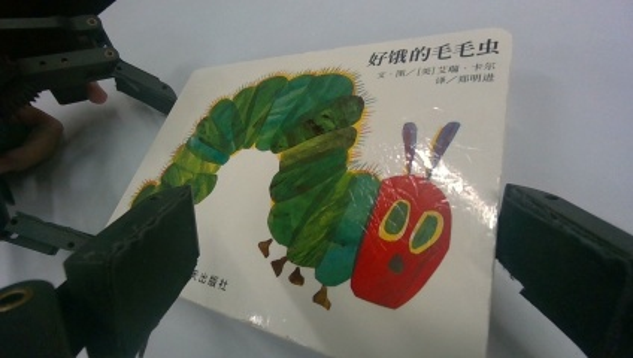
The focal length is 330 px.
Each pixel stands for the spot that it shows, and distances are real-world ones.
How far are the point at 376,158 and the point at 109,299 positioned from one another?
0.273 feet

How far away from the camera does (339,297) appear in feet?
0.309

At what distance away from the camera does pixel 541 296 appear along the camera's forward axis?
0.075m

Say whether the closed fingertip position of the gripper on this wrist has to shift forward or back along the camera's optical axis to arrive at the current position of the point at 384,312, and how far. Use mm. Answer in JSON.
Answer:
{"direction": "back", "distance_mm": 25}

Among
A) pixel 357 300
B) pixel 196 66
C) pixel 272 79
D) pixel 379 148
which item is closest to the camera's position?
pixel 357 300

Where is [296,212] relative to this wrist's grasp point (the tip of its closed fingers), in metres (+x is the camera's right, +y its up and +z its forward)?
(-0.016, -0.006, 0.006)

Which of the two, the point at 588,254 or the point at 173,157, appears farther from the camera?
the point at 173,157

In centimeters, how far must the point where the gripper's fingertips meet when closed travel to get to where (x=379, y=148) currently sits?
2.2

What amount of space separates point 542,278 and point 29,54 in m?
0.266

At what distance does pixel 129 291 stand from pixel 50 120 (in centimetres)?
25.5

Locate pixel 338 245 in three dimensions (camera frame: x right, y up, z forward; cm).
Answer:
(0.7, -2.1, 10.1)

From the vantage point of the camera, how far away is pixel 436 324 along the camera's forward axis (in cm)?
8.1

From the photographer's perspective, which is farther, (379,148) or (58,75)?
(58,75)

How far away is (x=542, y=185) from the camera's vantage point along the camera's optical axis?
0.407 ft

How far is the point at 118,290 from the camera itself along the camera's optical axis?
6.0cm

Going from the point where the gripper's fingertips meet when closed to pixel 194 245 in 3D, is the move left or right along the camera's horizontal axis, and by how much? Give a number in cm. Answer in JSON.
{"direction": "left", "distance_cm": 4.1}

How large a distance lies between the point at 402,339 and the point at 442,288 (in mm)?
17

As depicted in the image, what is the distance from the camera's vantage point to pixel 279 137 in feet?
0.489

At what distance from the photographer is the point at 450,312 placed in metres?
0.081

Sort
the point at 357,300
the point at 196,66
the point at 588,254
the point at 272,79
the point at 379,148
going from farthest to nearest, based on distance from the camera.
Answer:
1. the point at 196,66
2. the point at 272,79
3. the point at 379,148
4. the point at 357,300
5. the point at 588,254

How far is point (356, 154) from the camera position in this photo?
0.117m

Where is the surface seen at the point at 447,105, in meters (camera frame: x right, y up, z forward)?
(0.043, 0.024, 0.106)

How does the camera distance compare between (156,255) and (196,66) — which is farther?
(196,66)

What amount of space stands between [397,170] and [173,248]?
67 mm

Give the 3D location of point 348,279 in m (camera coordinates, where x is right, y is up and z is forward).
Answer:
(0.010, -0.030, 0.095)

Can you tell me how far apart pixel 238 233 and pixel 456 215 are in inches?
3.20

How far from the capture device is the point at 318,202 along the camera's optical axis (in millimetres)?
114
